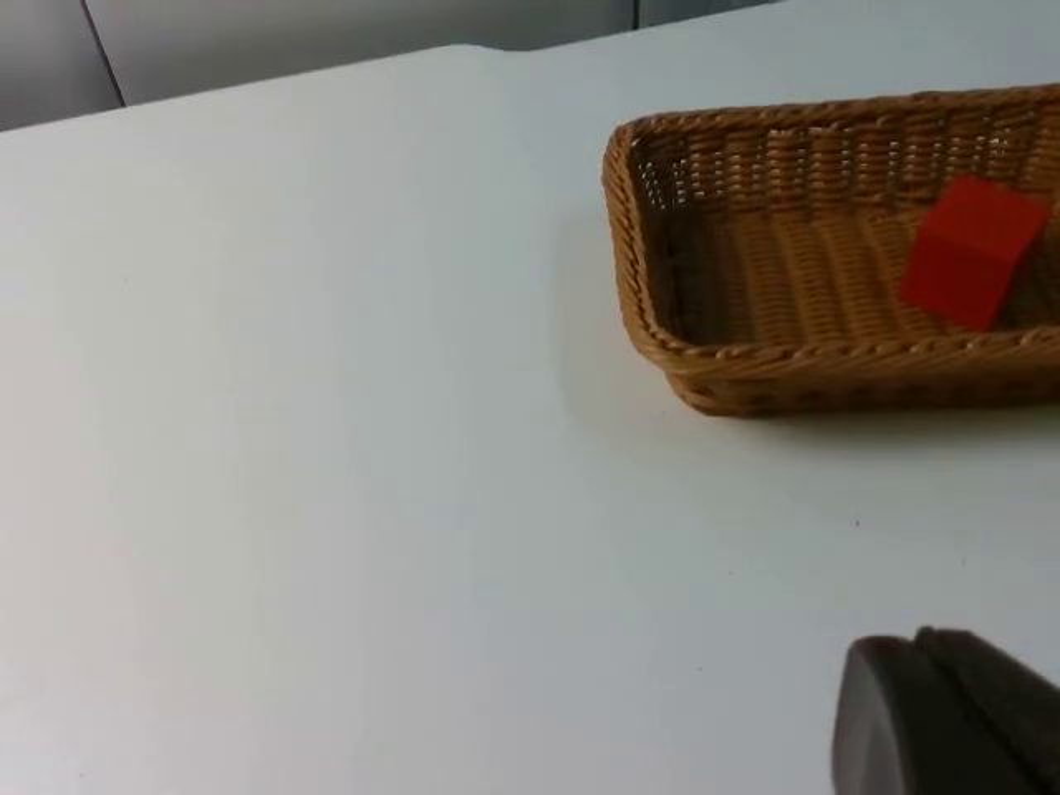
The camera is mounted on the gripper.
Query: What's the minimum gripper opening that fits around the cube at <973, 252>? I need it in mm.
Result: 50
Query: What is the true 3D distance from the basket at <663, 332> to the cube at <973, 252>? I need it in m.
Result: 0.169
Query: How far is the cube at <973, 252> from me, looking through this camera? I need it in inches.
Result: 20.2
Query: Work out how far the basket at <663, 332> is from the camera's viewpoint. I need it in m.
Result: 0.475
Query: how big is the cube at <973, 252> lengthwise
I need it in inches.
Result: 2.9
